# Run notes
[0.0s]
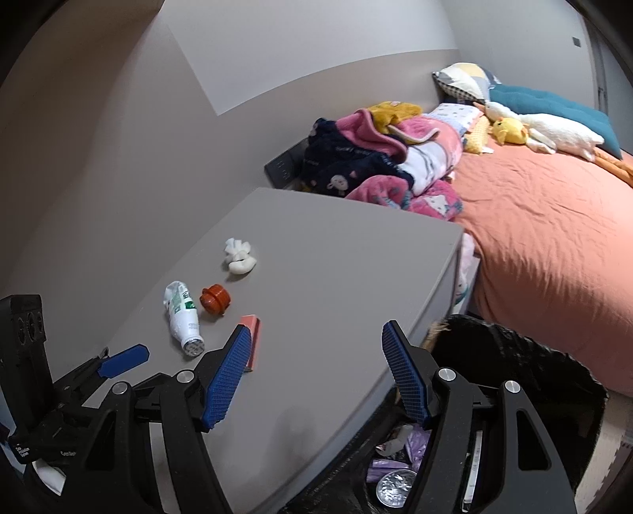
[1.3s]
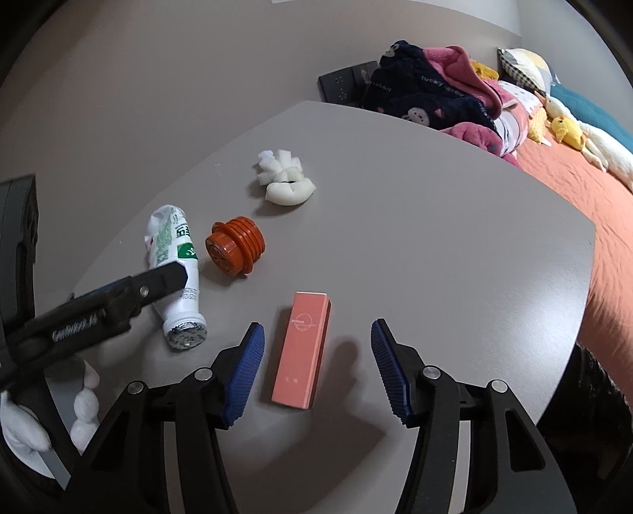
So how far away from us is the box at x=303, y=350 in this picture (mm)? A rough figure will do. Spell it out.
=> One hundred twenty-three millimetres.
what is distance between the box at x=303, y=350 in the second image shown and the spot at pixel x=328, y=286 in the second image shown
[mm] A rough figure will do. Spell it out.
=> Fifty-two millimetres.
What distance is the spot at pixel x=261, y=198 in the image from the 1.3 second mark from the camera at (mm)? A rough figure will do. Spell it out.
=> Two hundred thirty-three millimetres.
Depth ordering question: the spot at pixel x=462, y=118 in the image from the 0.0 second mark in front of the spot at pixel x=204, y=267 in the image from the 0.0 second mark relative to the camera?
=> No.
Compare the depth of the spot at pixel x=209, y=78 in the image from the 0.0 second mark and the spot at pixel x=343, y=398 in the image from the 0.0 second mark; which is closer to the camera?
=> The spot at pixel x=343, y=398 in the image from the 0.0 second mark.
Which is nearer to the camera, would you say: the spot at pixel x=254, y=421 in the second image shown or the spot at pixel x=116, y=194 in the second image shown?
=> The spot at pixel x=254, y=421 in the second image shown.
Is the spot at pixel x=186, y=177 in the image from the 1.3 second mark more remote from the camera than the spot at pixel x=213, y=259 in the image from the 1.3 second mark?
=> Yes.
